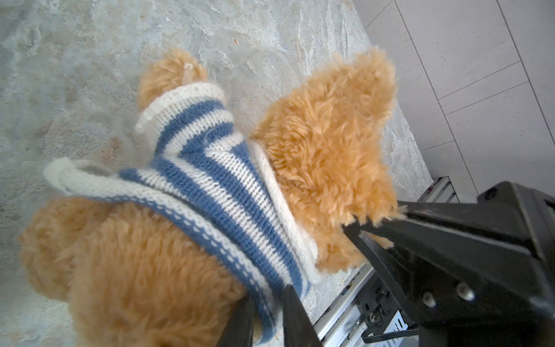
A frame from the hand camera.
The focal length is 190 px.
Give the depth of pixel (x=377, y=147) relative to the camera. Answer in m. About 0.104 m.
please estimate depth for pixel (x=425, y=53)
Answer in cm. The camera is 43.9 cm from pixel (x=425, y=53).
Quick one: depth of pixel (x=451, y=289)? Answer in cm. It's about 9.5 cm away.
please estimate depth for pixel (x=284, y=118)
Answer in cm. I'd say 10.9 cm.
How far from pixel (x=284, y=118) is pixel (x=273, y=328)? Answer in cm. roughly 9.9 cm
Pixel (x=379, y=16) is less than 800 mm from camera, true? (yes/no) yes
